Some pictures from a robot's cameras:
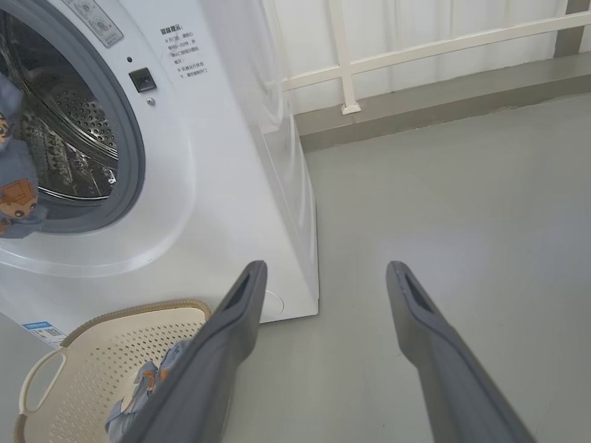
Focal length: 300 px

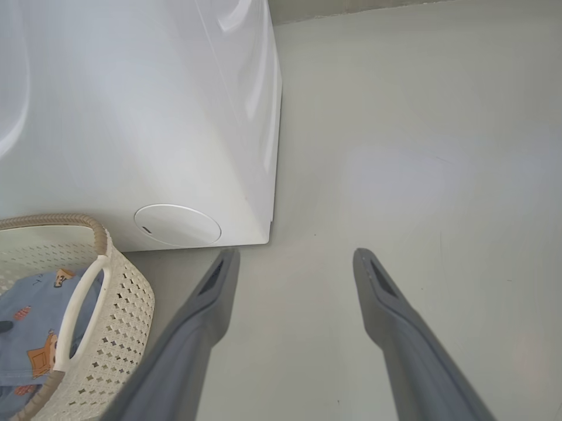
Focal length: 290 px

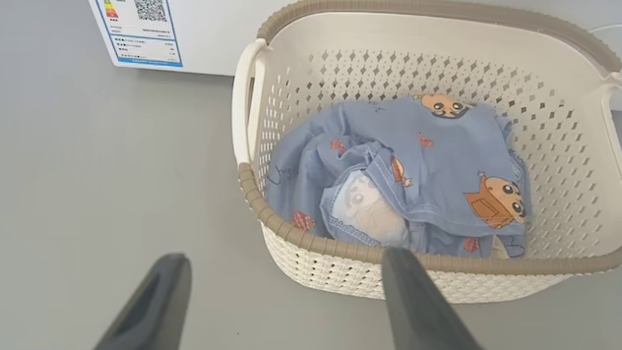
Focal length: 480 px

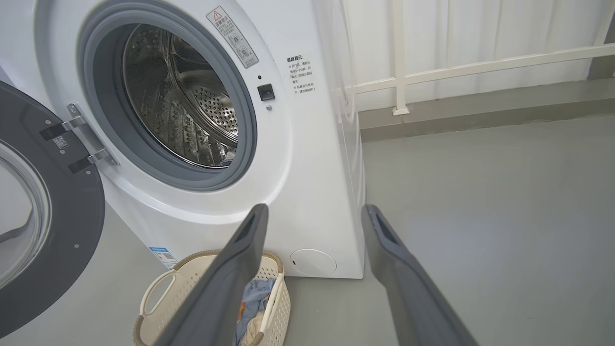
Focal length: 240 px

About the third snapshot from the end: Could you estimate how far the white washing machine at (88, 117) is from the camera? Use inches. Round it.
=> Roughly 9 inches.
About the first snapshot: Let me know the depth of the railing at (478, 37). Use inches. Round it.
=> Roughly 38 inches.
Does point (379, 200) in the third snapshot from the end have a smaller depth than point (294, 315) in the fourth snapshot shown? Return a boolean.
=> True
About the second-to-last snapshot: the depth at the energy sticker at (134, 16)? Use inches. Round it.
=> Roughly 17 inches.
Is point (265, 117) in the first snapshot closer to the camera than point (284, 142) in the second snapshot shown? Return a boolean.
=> True
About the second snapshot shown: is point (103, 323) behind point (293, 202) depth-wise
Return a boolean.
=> False
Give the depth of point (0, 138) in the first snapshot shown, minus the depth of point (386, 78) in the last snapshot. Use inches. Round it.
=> -30 inches.
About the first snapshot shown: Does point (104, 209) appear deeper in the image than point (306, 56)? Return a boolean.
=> False
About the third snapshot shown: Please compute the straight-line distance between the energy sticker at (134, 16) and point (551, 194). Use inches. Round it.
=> Roughly 16 inches.
